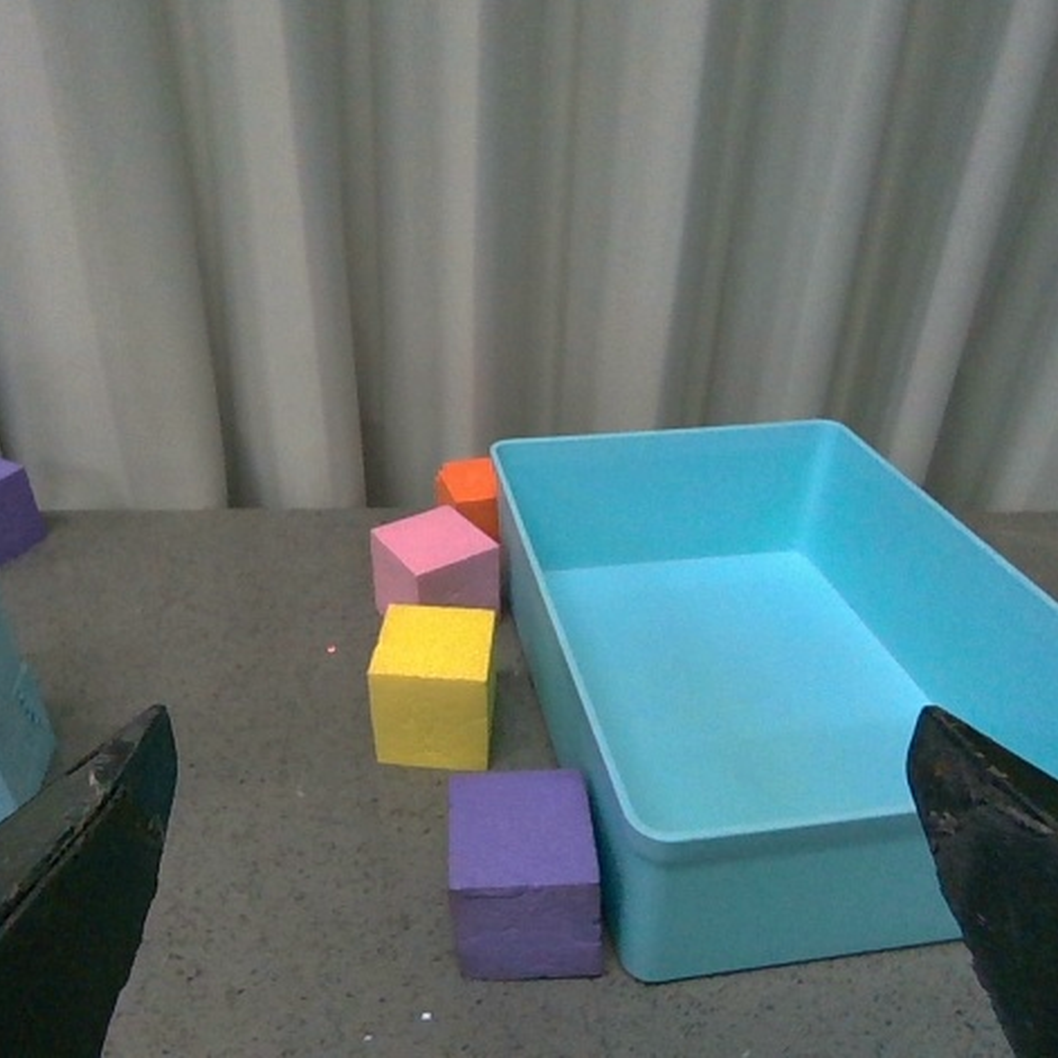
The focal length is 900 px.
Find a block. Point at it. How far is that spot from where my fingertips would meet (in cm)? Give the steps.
Where the fingertips would meet: pixel (520, 730), depth: about 10.0 cm
Block: pixel (522, 832), depth: about 36.0 cm
Ahead = object depth - fingertip depth = 36.0 - 10.0 = 26.0 cm
Right of the fingertips: about 2.1 cm
Down from the fingertips: about 9.9 cm
Distance = sqrt(ahead^2 + right^2 + down^2) = sqrt(26.0^2 + 2.1^2 + 9.9^2) = 27.9 cm
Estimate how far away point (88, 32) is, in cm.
54.3
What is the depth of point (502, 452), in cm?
58.2
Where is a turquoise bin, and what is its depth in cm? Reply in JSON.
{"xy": [746, 603], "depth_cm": 58.9}
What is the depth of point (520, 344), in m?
0.699
